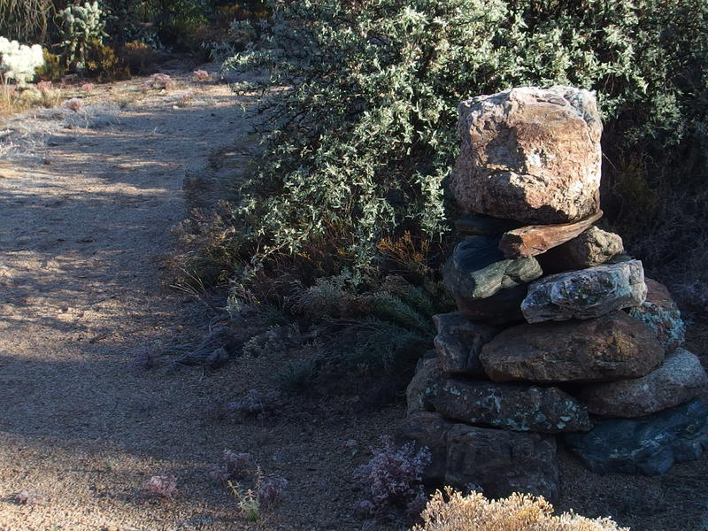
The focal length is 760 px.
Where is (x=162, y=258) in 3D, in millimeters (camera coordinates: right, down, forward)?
(-2051, -71, 8164)

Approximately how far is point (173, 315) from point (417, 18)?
3492 millimetres

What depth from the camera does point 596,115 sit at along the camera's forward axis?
4.45 m

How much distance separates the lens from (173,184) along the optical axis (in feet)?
34.4

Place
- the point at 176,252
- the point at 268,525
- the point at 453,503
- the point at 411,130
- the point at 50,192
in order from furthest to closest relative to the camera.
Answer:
the point at 50,192
the point at 176,252
the point at 411,130
the point at 268,525
the point at 453,503

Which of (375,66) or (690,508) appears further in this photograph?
(375,66)

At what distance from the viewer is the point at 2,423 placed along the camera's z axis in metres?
5.46

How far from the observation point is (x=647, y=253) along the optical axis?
649cm

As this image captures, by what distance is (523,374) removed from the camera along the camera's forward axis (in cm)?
429

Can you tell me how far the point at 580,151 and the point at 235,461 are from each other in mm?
2697

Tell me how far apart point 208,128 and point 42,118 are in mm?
3427

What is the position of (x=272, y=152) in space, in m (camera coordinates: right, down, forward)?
(-0.77, -1.06, 7.20)

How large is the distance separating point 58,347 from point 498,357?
4.18 meters

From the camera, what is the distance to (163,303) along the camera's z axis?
748cm

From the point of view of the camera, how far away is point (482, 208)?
4.46 m

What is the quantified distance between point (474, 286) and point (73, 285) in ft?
16.5

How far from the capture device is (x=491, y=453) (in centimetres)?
408

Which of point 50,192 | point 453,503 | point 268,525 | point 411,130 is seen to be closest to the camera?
point 453,503

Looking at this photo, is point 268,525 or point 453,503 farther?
point 268,525

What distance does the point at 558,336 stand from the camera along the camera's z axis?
14.0 feet

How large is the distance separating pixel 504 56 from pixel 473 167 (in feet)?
8.41

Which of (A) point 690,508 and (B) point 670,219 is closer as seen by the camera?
(A) point 690,508

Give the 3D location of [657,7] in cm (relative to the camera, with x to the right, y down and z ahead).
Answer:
(283, -241, 712)
